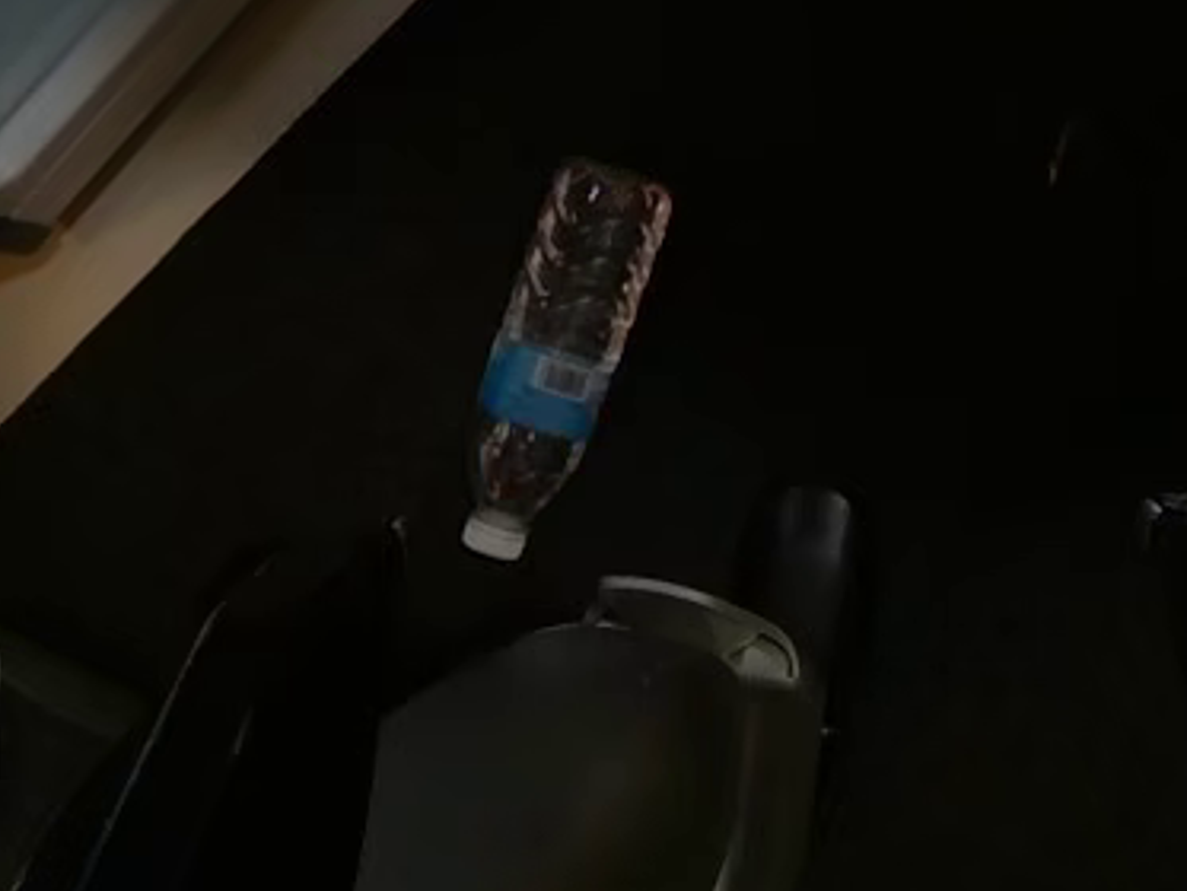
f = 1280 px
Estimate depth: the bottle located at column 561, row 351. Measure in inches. Approx. 24.4 in.
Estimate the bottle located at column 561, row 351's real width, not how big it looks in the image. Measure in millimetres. Approx. 59 mm.
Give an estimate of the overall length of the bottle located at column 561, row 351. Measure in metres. Approx. 0.202 m.
